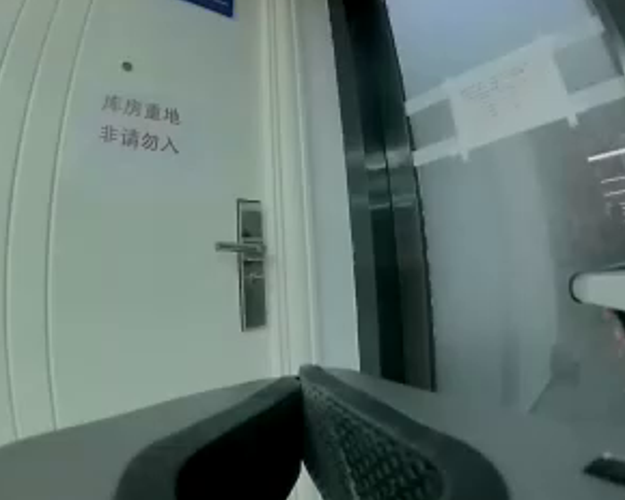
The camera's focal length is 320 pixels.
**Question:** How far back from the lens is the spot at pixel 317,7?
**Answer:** 108.6 centimetres

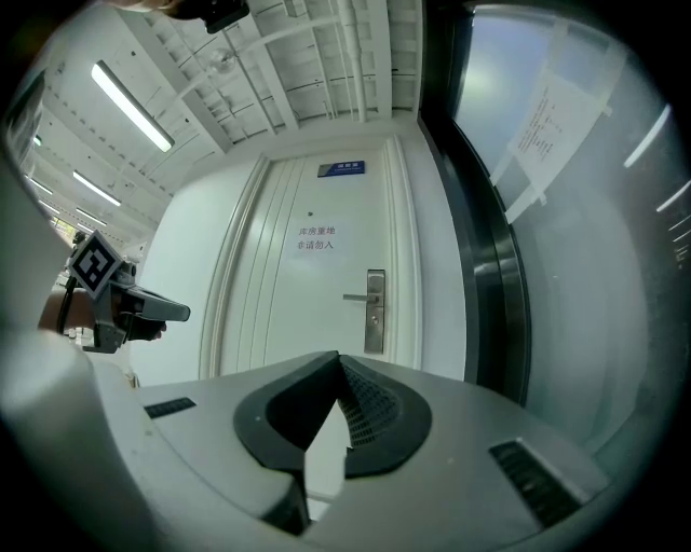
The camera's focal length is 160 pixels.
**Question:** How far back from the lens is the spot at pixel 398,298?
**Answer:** 59.6 centimetres

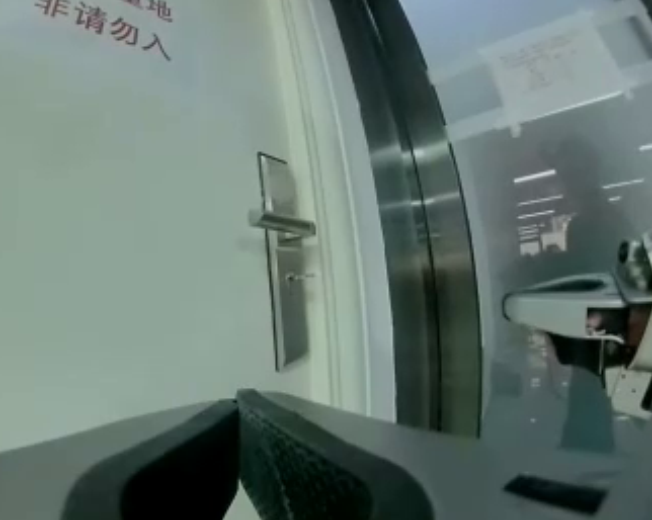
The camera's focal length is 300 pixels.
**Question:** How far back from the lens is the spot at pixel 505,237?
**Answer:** 75.7 centimetres

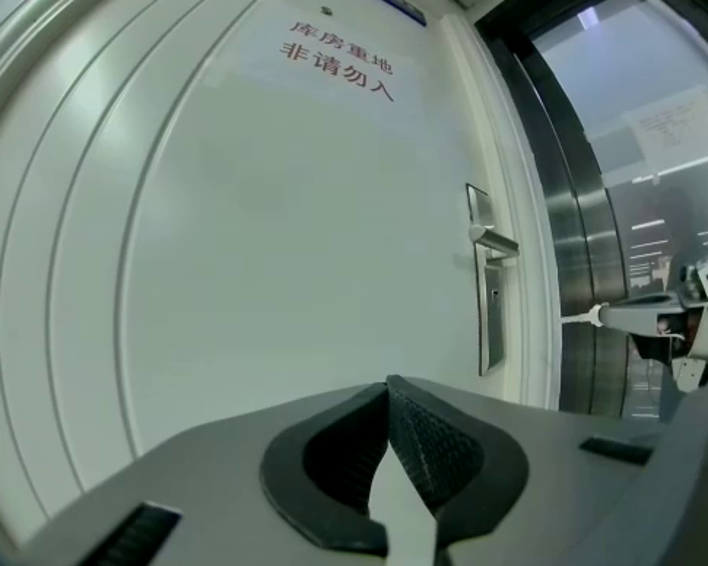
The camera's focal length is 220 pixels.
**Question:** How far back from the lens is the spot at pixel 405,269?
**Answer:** 25.8 centimetres

